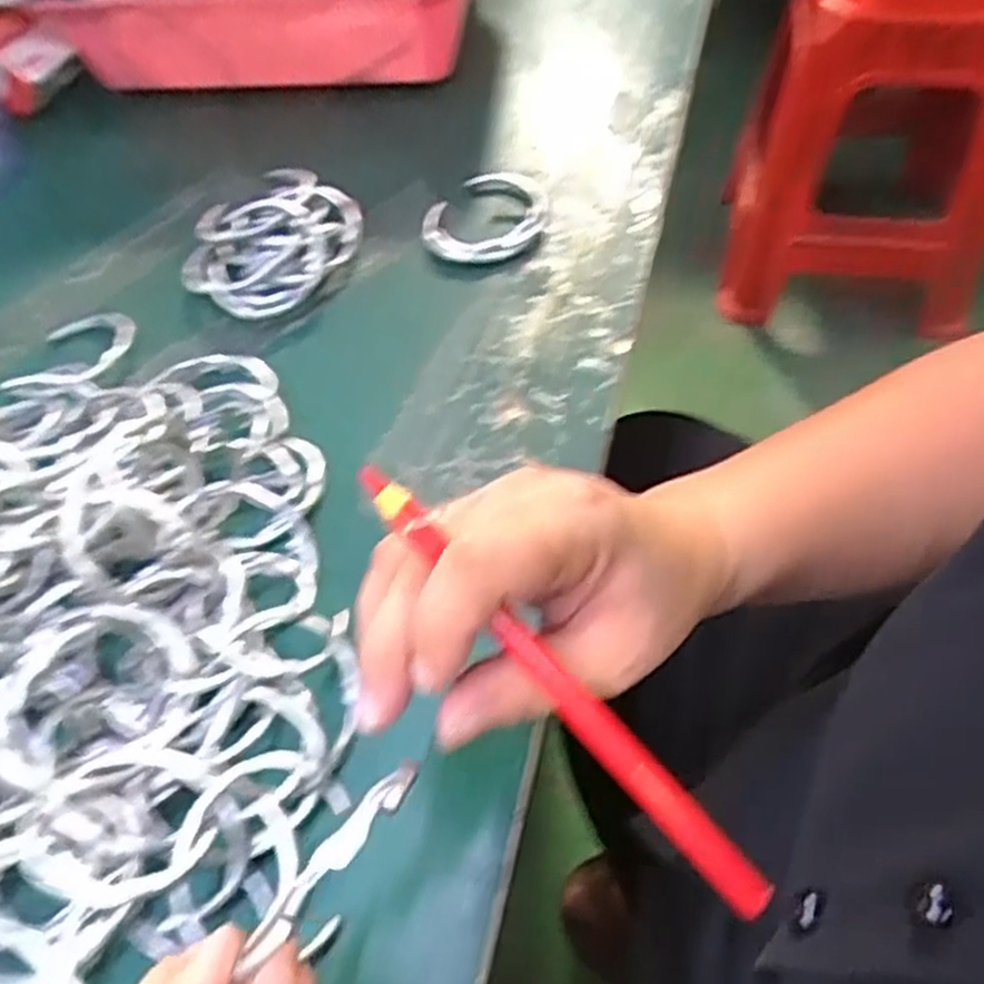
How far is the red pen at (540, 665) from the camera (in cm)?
23.4
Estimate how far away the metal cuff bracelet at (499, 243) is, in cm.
47.1
